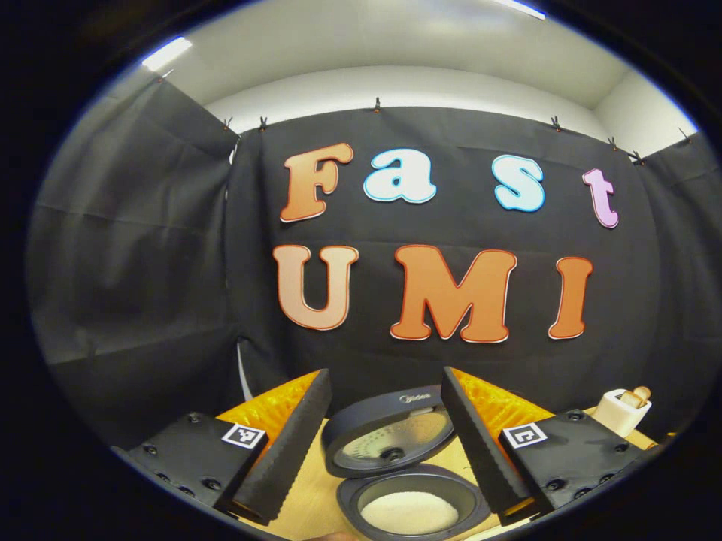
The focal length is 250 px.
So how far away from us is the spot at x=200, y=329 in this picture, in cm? Around 65.3 cm.
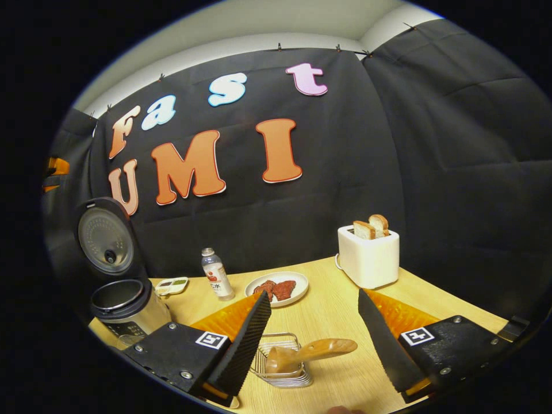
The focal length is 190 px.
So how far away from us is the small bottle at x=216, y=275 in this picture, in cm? Around 48.1 cm.
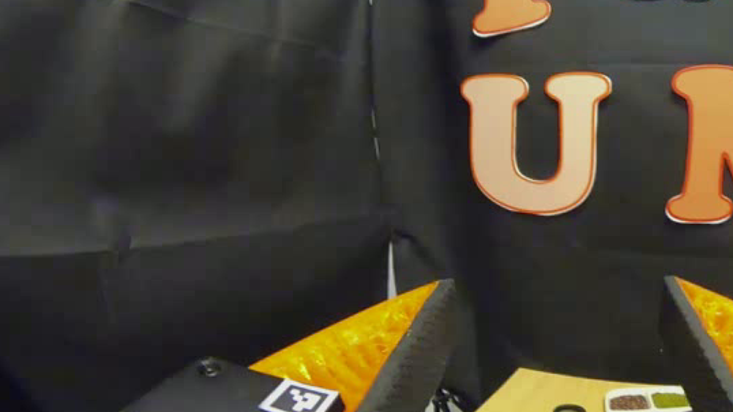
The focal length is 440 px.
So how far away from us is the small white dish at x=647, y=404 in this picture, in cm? Around 56.3 cm.
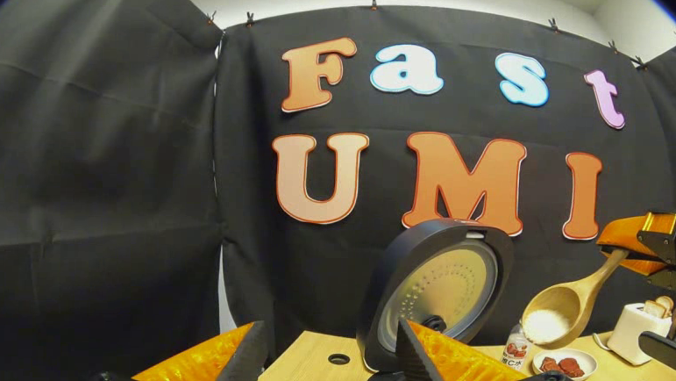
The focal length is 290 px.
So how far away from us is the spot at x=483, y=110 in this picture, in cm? Around 71.5 cm.
